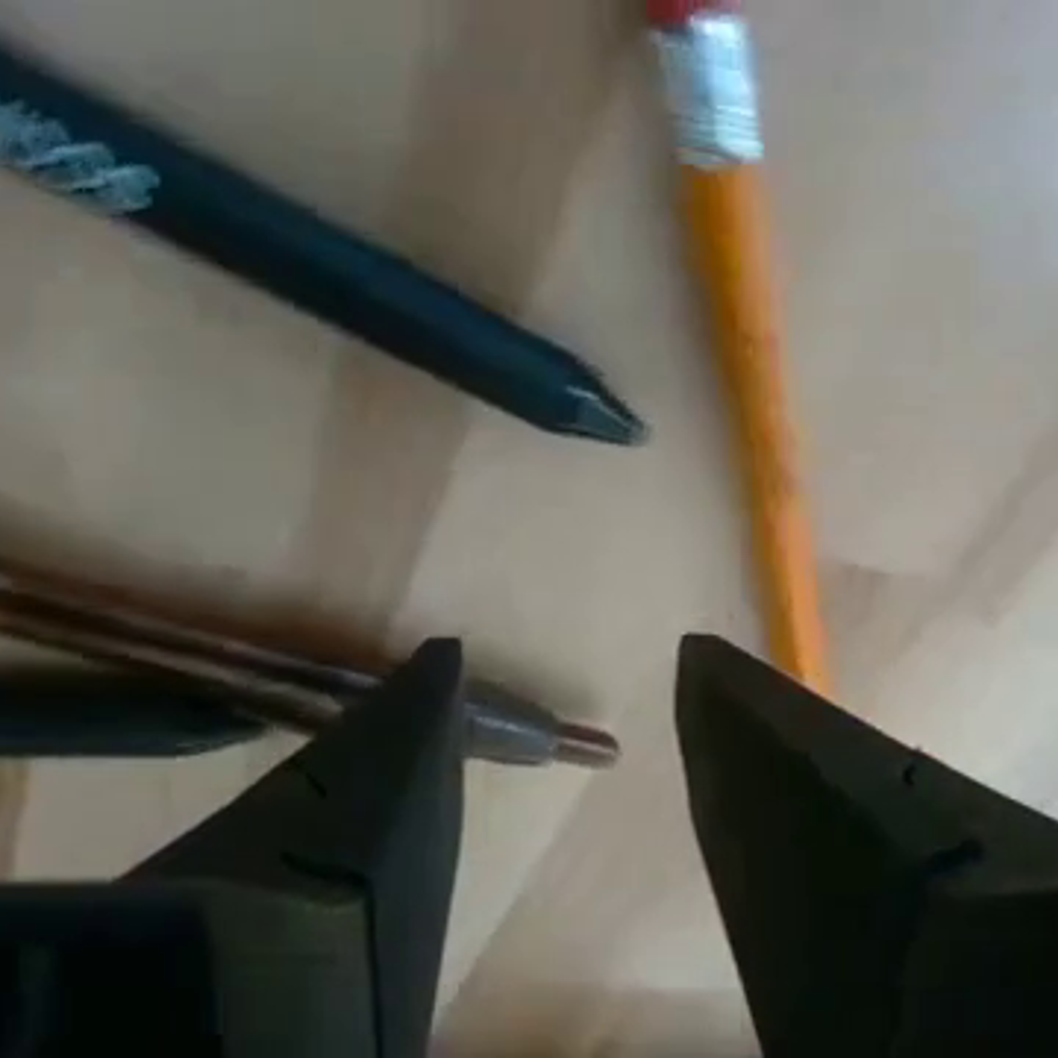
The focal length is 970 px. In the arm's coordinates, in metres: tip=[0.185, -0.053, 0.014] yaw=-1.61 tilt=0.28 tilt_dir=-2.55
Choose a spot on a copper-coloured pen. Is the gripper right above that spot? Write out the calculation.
Copper-coloured pen: pixel (201, 662)
Where the gripper would land: (544, 552)
Gap right in the picture ~ -0.046 m
Gap up in the picture ~ -0.008 m
Picture right, in the arm's axes = (cos(yaw), sin(yaw)) = (cos(-1.61), sin(-1.61)) = (-0.039, -0.999)
Picture up, in the arm's axes = (-sin(yaw), cos(yaw)) = (0.999, -0.039)
Move = gap right * picture right + gap up * picture up = -0.046 * (-0.039, -0.999) + (-0.008) * (0.999, -0.039) = (-0.006, 0.046) m
Goal = tip + move = (0.185, -0.053) + (-0.006, 0.046) = (0.179, -0.007) m
Distance to move = sqrt((-0.006)**2 + 0.046**2) = 0.046 m
Lined up (within 0.02 m)? 0.046 >= 0.02, so no
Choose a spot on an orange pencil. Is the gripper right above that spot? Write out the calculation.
Orange pencil: pixel (747, 351)
Where the gripper would land: (544, 552)
Gap right in the picture ~ 0.025 m
Gap up in the picture ~ 0.028 m
Picture right, in the arm's axes = (cos(yaw), sin(yaw)) = (cos(-1.61), sin(-1.61)) = (-0.039, -0.999)
Picture up, in the arm's axes = (-sin(yaw), cos(yaw)) = (0.999, -0.039)
Move = gap right * picture right + gap up * picture up = 0.025 * (-0.039, -0.999) + 0.028 * (0.999, -0.039) = (0.027, -0.026) m
Goal = tip + move = (0.185, -0.053) + (0.027, -0.026) = (0.212, -0.079) m
Distance to move = sqrt(0.027**2 + (-0.026)**2) = 0.037 m
Lined up (within 0.02 m)? 0.037 >= 0.02, so no
